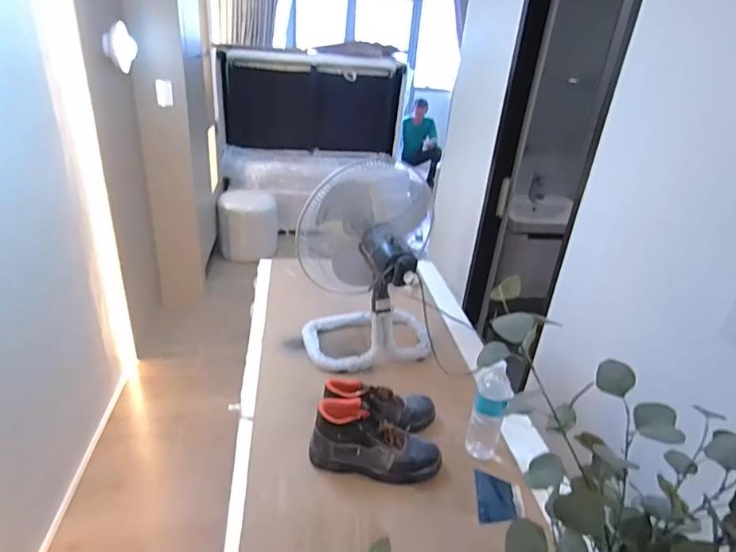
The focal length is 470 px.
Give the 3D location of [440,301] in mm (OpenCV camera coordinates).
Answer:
(270, 93, 1760)

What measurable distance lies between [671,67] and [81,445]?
2.360m

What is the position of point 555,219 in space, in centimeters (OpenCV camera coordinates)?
(101.4, -30.3, 255.1)

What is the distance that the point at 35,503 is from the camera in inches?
63.25

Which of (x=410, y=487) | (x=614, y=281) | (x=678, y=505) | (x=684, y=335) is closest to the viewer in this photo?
(x=678, y=505)

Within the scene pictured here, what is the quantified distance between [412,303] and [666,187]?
32.91 inches

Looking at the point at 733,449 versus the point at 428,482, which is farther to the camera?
the point at 428,482

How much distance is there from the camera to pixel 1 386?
1.513m

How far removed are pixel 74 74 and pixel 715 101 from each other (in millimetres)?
2226

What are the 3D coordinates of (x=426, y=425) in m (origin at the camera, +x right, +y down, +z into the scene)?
(0.145, 0.372, 1.178)

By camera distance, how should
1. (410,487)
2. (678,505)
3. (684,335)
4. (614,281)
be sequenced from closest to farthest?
(678,505) → (410,487) → (684,335) → (614,281)

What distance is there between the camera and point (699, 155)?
1.172m

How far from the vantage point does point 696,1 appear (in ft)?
3.748

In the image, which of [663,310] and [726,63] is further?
[663,310]

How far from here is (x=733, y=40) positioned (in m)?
1.080

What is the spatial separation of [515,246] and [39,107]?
212.7cm

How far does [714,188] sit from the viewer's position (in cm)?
112.6

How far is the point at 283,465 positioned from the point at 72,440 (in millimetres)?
1242

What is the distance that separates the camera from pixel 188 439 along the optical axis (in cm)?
211.9

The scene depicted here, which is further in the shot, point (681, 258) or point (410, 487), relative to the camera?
point (681, 258)

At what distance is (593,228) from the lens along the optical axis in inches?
59.15

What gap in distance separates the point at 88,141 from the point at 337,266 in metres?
1.374

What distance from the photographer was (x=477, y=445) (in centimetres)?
113.9
